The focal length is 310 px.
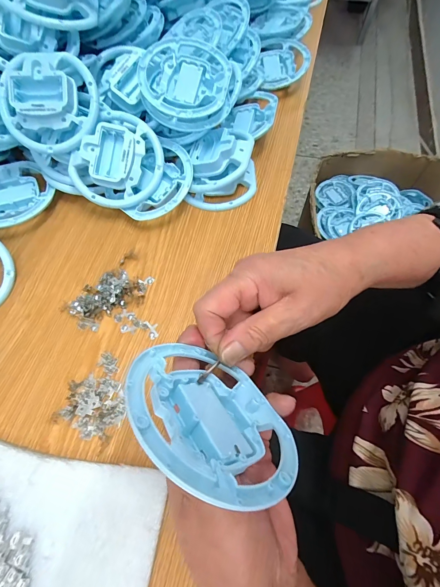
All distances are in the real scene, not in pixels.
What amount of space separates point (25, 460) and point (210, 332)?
0.607 feet

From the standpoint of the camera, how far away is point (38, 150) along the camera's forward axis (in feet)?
1.09

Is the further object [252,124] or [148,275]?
[252,124]

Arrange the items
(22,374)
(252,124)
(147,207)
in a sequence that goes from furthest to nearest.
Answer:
(252,124)
(147,207)
(22,374)

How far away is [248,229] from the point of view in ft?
1.15

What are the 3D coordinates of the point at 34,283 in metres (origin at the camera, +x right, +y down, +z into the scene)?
(-0.196, -0.010, 0.323)

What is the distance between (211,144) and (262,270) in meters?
0.24

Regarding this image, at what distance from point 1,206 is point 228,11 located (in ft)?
1.28

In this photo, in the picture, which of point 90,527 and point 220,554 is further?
point 90,527

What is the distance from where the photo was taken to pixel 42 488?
23.2 centimetres

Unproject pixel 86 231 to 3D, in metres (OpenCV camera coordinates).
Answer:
(-0.155, -0.072, 0.354)

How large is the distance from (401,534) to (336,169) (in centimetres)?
89.1

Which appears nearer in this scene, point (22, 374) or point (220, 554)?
point (220, 554)

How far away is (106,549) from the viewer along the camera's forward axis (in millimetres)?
213

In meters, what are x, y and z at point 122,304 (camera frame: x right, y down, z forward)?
(-0.098, 0.011, 0.307)

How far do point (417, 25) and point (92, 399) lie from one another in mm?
2344

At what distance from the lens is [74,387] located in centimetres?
26.9

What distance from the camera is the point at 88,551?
21.2 centimetres

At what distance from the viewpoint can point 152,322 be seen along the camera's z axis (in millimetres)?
300

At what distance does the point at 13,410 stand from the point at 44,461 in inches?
2.26

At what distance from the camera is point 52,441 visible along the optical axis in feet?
0.83

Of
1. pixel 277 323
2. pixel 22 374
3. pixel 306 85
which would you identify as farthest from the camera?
pixel 306 85

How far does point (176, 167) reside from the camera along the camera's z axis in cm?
35.5
